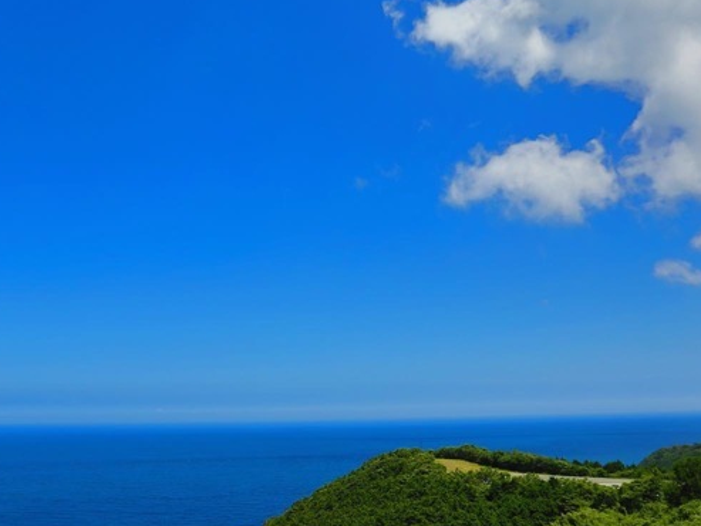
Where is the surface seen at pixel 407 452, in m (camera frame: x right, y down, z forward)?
(4.56, 17.81, 64.73)

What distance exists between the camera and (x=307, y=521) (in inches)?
2206

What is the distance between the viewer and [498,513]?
4742 centimetres

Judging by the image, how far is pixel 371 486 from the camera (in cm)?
5774

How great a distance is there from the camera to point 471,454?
6385 centimetres

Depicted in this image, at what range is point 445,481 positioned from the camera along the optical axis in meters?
54.5

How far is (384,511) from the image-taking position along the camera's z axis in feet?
168

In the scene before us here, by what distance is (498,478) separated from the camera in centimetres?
5308

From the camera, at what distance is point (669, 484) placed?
48.9 metres

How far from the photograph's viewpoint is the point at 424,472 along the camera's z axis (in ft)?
189
